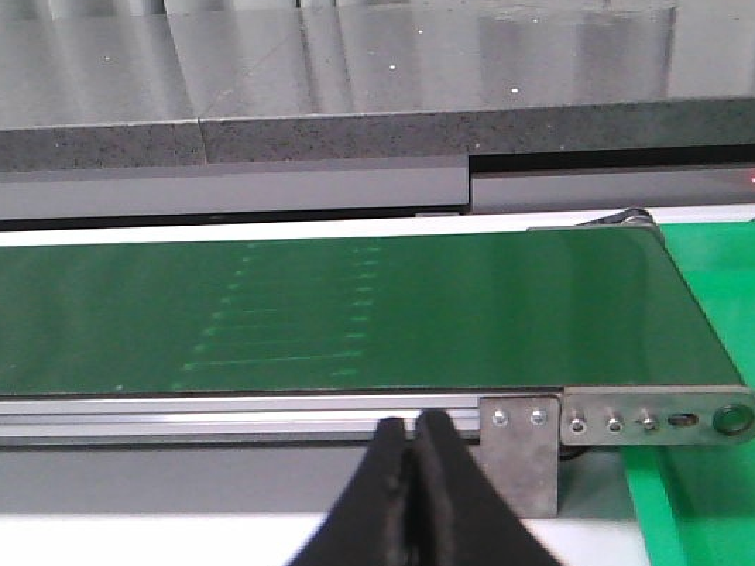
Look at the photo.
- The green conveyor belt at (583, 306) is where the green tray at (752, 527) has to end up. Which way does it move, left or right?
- Left
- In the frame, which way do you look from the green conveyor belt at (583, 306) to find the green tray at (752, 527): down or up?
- Down
